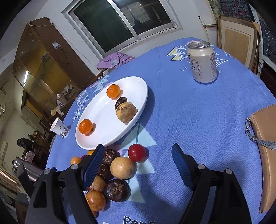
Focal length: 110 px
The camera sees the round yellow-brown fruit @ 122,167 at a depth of 6.2 inches.
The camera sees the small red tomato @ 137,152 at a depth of 6.4 inches.
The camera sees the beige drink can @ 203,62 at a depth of 6.5 inches.
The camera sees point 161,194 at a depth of 4.9 inches.
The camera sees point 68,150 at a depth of 12.8 inches.
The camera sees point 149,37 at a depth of 40.8 inches.
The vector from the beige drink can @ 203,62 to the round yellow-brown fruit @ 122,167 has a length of 9.8 inches.
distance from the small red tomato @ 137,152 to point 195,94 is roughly 6.7 inches
